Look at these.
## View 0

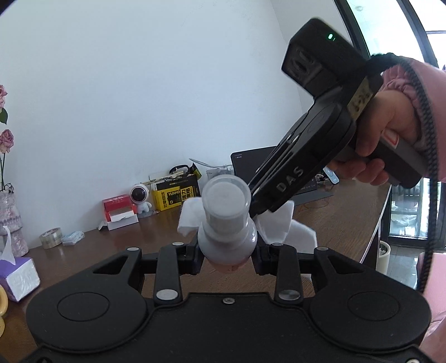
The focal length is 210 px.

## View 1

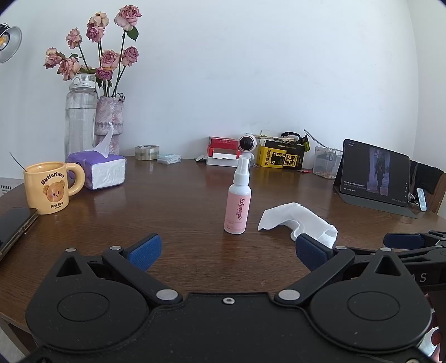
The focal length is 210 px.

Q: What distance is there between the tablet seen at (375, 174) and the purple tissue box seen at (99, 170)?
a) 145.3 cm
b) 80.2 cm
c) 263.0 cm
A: b) 80.2 cm
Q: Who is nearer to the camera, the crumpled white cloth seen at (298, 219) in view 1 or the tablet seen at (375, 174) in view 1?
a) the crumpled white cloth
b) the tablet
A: a) the crumpled white cloth
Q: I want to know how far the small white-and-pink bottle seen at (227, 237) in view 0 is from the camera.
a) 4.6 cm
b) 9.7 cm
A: b) 9.7 cm
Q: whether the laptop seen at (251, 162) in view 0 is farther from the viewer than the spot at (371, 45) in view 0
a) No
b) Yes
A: a) No
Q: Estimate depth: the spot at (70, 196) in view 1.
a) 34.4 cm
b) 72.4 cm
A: a) 34.4 cm
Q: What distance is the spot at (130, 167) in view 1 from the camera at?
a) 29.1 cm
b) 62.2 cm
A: b) 62.2 cm
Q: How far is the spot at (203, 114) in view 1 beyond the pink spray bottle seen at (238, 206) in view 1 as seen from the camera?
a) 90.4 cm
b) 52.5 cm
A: b) 52.5 cm
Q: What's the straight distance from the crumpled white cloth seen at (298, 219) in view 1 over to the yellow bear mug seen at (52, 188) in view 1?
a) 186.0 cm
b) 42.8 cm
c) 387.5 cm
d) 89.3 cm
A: b) 42.8 cm
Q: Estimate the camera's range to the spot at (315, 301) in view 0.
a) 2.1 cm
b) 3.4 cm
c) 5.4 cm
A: c) 5.4 cm
